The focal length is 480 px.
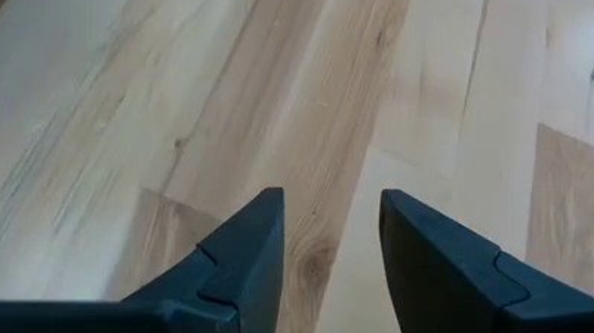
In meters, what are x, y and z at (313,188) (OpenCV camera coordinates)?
(0.007, 0.009, 0.211)

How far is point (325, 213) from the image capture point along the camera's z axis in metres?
0.209

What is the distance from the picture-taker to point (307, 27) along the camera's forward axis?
0.241m

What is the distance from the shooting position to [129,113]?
0.659ft

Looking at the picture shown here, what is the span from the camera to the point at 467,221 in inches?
8.89

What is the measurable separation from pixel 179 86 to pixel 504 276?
17.2cm

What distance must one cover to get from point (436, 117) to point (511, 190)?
0.167 ft

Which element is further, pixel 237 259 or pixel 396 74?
pixel 396 74

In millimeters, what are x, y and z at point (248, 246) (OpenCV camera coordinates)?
(-8, 13, 77)

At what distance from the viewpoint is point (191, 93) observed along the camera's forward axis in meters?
0.211

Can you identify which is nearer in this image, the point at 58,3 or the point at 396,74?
the point at 58,3

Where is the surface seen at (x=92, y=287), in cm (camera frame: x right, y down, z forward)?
(-7.4, 4.4, 17.5)

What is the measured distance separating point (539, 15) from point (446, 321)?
0.905 feet

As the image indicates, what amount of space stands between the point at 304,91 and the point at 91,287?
12.3 centimetres

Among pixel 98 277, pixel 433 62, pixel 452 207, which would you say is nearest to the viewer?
pixel 98 277

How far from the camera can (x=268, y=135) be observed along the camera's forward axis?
21.4cm

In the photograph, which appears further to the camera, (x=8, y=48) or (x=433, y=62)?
(x=433, y=62)

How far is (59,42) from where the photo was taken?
0.203m

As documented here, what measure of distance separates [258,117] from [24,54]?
4.04 inches

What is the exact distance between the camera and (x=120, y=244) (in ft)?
0.599

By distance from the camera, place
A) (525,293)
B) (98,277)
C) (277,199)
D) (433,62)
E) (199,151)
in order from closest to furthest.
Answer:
(525,293)
(277,199)
(98,277)
(199,151)
(433,62)

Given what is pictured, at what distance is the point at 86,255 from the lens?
178mm
